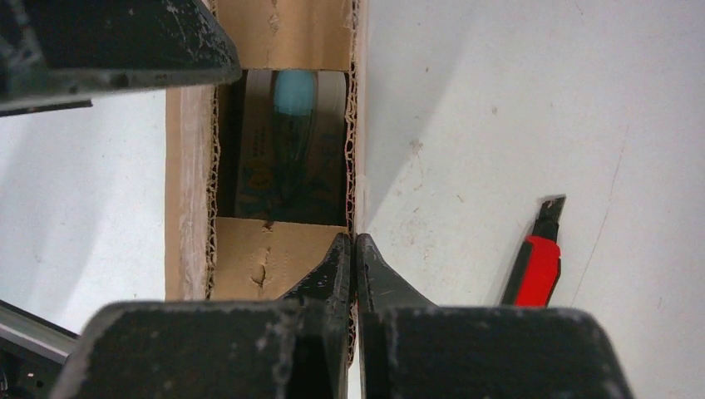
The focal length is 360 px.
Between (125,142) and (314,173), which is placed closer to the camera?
(314,173)

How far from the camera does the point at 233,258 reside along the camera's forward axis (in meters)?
0.173

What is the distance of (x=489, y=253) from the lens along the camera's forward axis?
29.8 cm

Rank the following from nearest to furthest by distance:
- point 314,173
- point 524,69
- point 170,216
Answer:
point 170,216 → point 314,173 → point 524,69

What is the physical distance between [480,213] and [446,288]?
70 millimetres

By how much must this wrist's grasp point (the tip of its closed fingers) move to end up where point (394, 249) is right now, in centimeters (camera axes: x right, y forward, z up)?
(3.3, 15.0, -2.4)

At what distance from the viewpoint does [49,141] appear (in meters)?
0.303

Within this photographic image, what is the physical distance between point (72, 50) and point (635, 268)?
378 mm

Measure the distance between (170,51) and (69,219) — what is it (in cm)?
29.4

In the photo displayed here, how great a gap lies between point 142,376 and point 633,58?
0.383 metres

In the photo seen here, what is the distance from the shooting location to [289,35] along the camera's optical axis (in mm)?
170

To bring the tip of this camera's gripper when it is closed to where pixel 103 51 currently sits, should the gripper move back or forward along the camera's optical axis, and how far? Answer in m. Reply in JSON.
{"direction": "back", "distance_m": 0.074}

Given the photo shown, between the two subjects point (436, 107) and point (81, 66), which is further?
point (436, 107)

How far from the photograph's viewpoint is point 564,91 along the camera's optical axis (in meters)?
0.293

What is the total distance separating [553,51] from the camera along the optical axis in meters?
0.292

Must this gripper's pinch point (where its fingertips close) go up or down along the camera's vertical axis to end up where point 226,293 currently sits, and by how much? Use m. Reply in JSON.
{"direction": "down", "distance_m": 0.028}

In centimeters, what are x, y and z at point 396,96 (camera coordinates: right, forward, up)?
(3.4, 29.6, 8.5)

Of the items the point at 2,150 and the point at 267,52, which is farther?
the point at 2,150

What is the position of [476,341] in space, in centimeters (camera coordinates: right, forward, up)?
(1.1, 3.2, -1.3)

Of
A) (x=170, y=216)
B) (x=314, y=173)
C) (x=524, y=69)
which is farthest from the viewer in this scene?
(x=524, y=69)

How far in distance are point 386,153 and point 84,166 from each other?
25.8 cm

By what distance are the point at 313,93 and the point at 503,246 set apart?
0.681 feet

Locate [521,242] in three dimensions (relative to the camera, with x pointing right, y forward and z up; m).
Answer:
(0.139, 0.297, -0.035)

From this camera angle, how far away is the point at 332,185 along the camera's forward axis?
187mm

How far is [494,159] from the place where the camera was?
11.65 inches

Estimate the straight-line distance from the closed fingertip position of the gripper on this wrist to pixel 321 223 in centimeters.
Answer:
4.2

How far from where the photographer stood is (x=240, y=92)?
0.593ft
